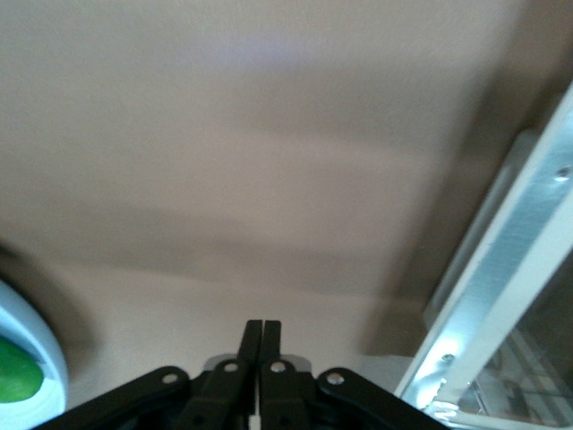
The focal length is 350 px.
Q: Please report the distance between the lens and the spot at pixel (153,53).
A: roughly 0.156 m
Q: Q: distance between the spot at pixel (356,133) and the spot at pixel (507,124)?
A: roughly 0.076 m
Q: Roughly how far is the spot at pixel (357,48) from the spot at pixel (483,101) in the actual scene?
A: roughly 0.068 m
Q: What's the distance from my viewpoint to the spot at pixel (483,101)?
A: roughly 0.167 m
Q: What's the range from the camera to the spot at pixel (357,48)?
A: roughly 0.156 m
